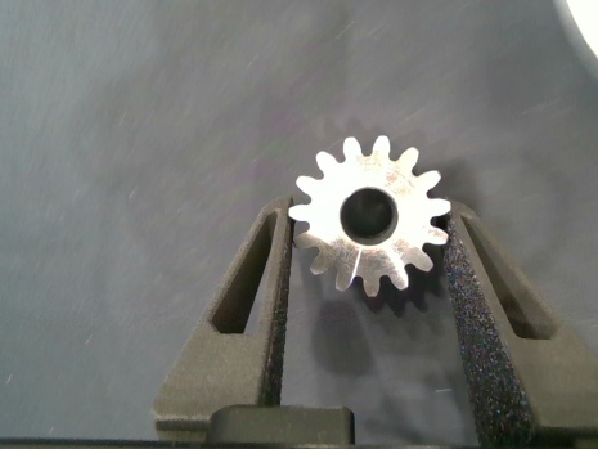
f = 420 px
Q: From this vantage point, how far off is the point at <81, 421>? I need it in centimeters. No need to be exact. Spell it out.
A: sixteen centimetres
Q: how much further is the point at <308, 284> than the point at <558, 436> from the cam
I need it in centimeters. No need to be exact. Spell it out.
A: eight centimetres
Q: Which is nearer in depth, the point at <486, 395> or the point at <61, 100>?
A: the point at <486, 395>
Q: Find the real distance, not the image one, between the point at <308, 284> and the point at <183, 205>. I need it in centimeters. No need to be exact. Spell it out.
A: five centimetres
Q: Guess how far the point at <70, 86> is from the lens. I need it in centimeters. No need to be exact. Spell it out.
A: fifteen centimetres
Q: How far away from the viewer does the point at <183, 205> sit? I need it in centimeters. No need to be exact. Spell it out.
A: fifteen centimetres
